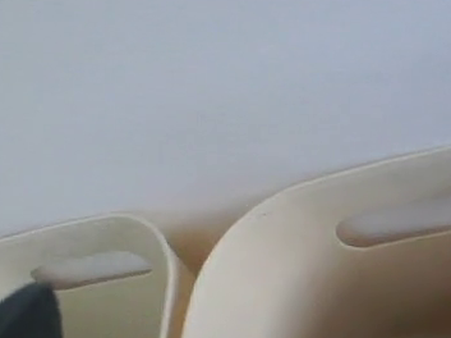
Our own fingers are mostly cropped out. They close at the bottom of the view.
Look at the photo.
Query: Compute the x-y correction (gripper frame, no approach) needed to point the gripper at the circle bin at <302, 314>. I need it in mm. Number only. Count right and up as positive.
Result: 10, -103
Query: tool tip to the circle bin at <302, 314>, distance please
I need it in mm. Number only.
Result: 187
